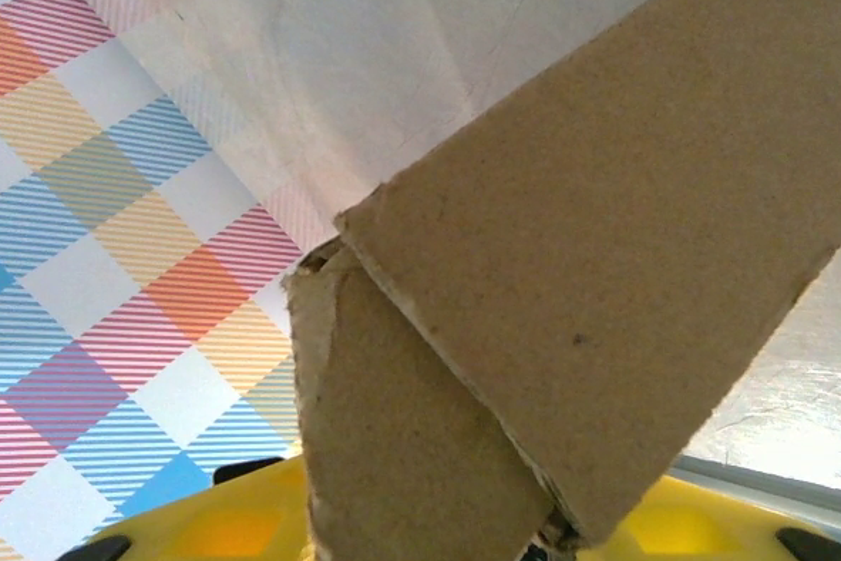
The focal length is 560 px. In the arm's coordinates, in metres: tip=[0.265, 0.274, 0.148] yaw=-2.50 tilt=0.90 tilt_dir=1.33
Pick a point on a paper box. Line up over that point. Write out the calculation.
Paper box: at (633, 261)
Going straight down, the gripper lands at: (808, 80)
Gap right in the image ≈ 0.005 m (as if seen from straight overhead; perspective puts the point's pixel left of the landing spot)
Gap up in the image ≈ 0.039 m (as if seen from straight overhead; perspective puts the point's pixel below the landing spot)
Image right, in the arm's axes = (cos(yaw), sin(yaw)) = (cos(-2.50), sin(-2.50)) = (-0.801, -0.598)
Image up, in the arm's axes = (-sin(yaw), cos(yaw)) = (0.598, -0.801)
Move = gap right * image right + gap up * image up = 0.005 * (-0.801, -0.598) + 0.039 * (0.598, -0.801) = (0.019, -0.034) m
New position = tip + move = (0.265, 0.274) + (0.019, -0.034) = (0.284, 0.240) m
Distance to move = sqrt(0.019^2 + (-0.034)^2) = 0.039 m
Lined up already (within 0.02 m)? 0.039 >= 0.02, so no
